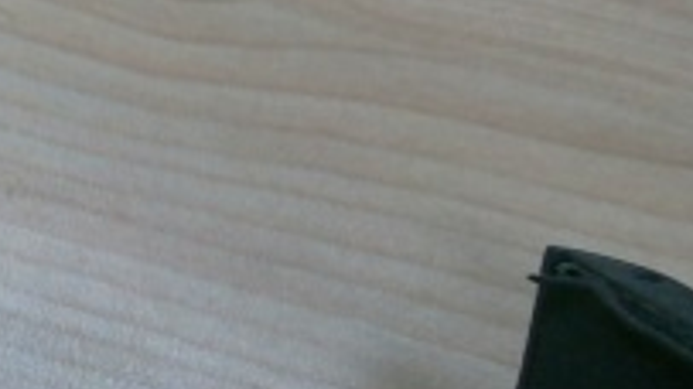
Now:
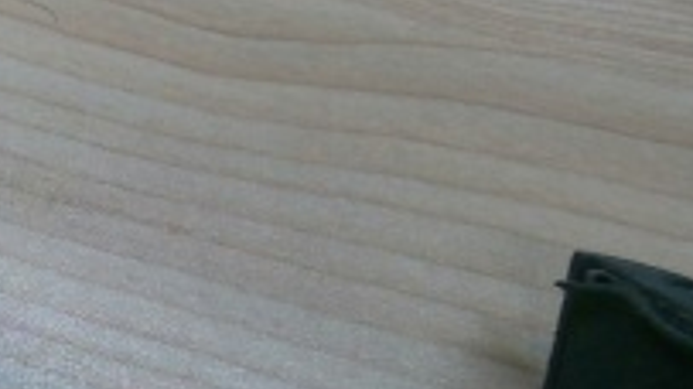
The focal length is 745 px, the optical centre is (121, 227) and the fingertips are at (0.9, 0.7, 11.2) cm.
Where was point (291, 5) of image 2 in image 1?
[228, 11]
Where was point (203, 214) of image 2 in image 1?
[145, 203]
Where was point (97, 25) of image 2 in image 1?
[51, 28]
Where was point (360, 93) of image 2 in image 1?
[287, 94]
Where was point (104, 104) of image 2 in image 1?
[57, 102]
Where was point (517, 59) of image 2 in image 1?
[426, 64]
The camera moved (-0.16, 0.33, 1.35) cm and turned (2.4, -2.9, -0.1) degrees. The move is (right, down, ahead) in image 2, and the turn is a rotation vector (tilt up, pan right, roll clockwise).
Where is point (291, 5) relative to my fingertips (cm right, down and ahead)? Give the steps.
Match in image 1: (228, 11)
Lens distortion: small
Corrected for the turn = (228, 11) rotated by (-2.4, 2.9, 0.1) degrees = (266, 43)
Parallax in y = 43 − 5 = 38 px
Pixels from centre = 43 − 227 = -184 px
Depth = (focal length × move down − pixels from centre × move ahead) ÷ parallax = (745 × 0.33 − (-184) × 1.35) ÷ 38 = (245.85 − (-248.4)) ÷ 38 = 494.25 ÷ 38 = 13.0 cm
Right of the camera = (x − centre x) × depth ÷ focal length = (291 − 121) × 13.0 ÷ 745 = 3.0 cm
Down from the camera = (y − centre y) × depth ÷ focal length = (5 − 227) × 13.0 ÷ 745 = -3.9 cm
From the fingertips = (right, down, depth) − fingertips = (3.0, -3.9, 13.0) − (0.9, 0.7, 11.2) = (2.1, -4.6, 1.8) cm
Would the fingertips close on that exact spot? no
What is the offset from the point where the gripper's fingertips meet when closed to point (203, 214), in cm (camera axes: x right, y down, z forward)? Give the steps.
Match in image 1: (145, 203)
Lens distortion: small
Corrected for the turn = (145, 203) rotated by (-2.4, 2.9, 0.1) degrees = (183, 234)
Parallax in x = 183 − 203 = -20 px
Pixels from centre = 183 − 121 = 62 px
Depth = (focal length × move right − pixels from centre × move ahead) ÷ parallax = (745 × (-0.16) − 62 × 1.35) ÷ (-20) = (-119.2 − 83.7) ÷ (-20) = -202.9 ÷ (-20) = 10.1 cm
Right of the camera = (x − centre x) × depth ÷ focal length = (203 − 121) × 10.1 ÷ 745 = 1.1 cm
Down from the camera = (y − centre y) × depth ÷ focal length = (214 − 227) × 10.1 ÷ 745 = -0.2 cm
From the fingertips = (right, down, depth) − fingertips = (1.1, -0.2, 10.1) − (0.9, 0.7, 11.2) = (0.2, -0.9, -1.1) cm
Would the fingertips close on that exact spot? maybe
